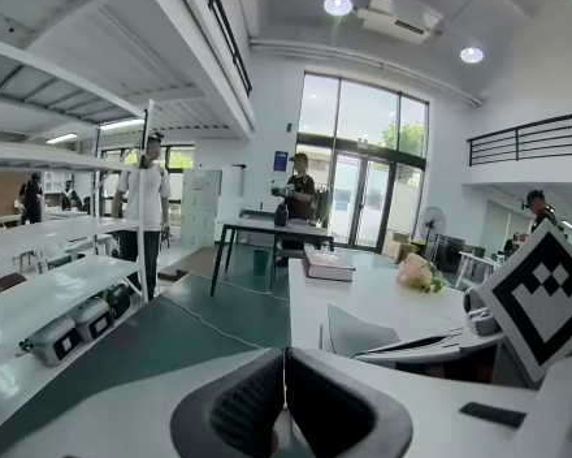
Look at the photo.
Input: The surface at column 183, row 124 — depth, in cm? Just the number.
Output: 397.2
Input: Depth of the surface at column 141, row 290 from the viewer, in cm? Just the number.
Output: 155.9
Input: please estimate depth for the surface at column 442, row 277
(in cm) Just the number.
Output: 60.2
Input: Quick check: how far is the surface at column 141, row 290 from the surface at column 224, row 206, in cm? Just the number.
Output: 285.2
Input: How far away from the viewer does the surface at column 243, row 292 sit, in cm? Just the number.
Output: 205.0
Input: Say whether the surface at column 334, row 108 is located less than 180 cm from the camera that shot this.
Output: No
